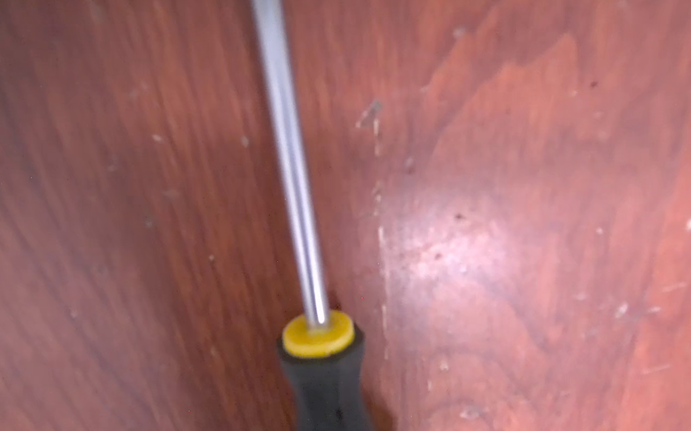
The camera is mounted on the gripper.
Report the point-to-point distance between the surface at (x=499, y=417) and the surface at (x=409, y=124). Answer in cm.
approx. 8.1 cm
Could you estimate how far the screwdriver at (x=325, y=413) is from the camera (cm)?
approx. 6.9 cm
I want to know how far the surface at (x=409, y=124) is from the camera. Answer in cm.
approx. 7.2 cm
